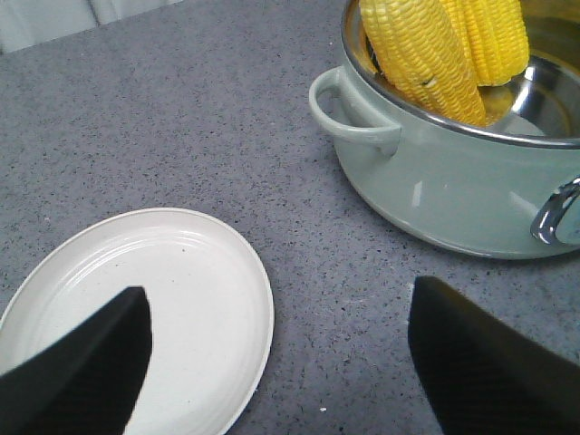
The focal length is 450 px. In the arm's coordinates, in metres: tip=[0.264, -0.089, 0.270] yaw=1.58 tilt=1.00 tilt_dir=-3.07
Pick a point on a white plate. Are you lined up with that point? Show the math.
White plate: pixel (202, 275)
Where the gripper would land, going straight down: (305, 434)
Error right in the picture ≈ -0.077 m
Error up in the picture ≈ 0.113 m
Picture right, in the arm's axes = (cos(yaw), sin(yaw)) = (cos(1.58), sin(1.58)) = (-0.009, 1.000)
Picture up, in the arm's axes = (-sin(yaw), cos(yaw)) = (-1.000, -0.009)
Move = error right × picture right + error up × picture up = -0.077 × (-0.009, 1.000) + 0.113 × (-1.000, -0.009) = (-0.112, -0.078) m
Target = tip + move = (0.264, -0.089) + (-0.112, -0.078) = (0.152, -0.167) m
Distance to move = √((-0.112)² + (-0.078)²) = 0.136 m
Lined up (within 0.02 m)? 0.136 ≥ 0.02, so no
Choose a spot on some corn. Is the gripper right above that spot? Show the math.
Corn: pixel (415, 43)
Where the gripper would land, going straight down: (305, 434)
Error right in the picture ≈ 0.075 m
Error up in the picture ≈ 0.177 m
Picture right, in the arm's axes = (cos(yaw), sin(yaw)) = (cos(1.58), sin(1.58)) = (-0.009, 1.000)
Picture up, in the arm's axes = (-sin(yaw), cos(yaw)) = (-1.000, -0.009)
Move = error right × picture right + error up × picture up = 0.075 × (-0.009, 1.000) + 0.177 × (-1.000, -0.009) = (-0.178, 0.073) m
Target = tip + move = (0.264, -0.089) + (-0.178, 0.073) = (0.086, -0.016) m
Distance to move = √((-0.178)² + 0.073²) = 0.192 m
Lined up (within 0.02 m)? 0.192 ≥ 0.02, so no
